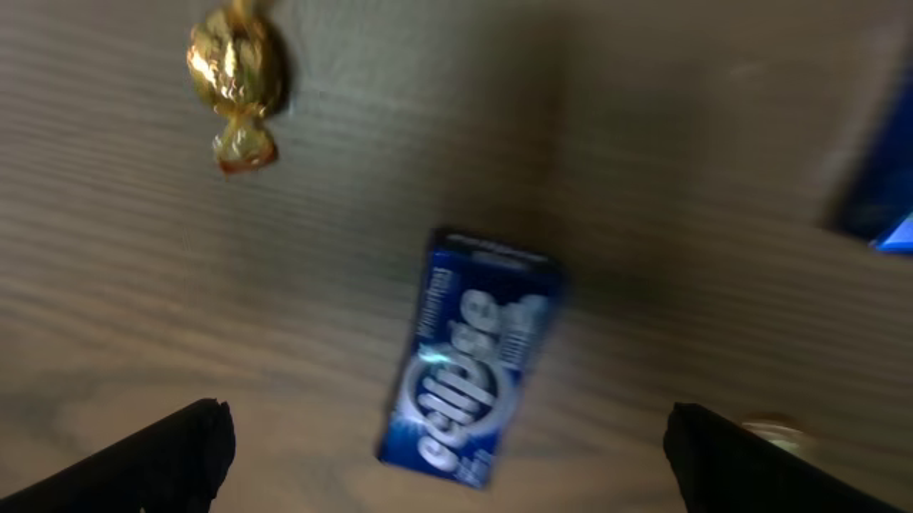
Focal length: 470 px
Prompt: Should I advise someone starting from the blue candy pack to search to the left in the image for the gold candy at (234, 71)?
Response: yes

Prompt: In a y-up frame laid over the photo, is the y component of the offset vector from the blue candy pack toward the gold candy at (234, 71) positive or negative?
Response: positive

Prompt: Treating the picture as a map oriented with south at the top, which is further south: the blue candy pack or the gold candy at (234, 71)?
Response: the gold candy

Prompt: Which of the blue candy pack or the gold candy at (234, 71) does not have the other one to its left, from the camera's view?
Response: the gold candy

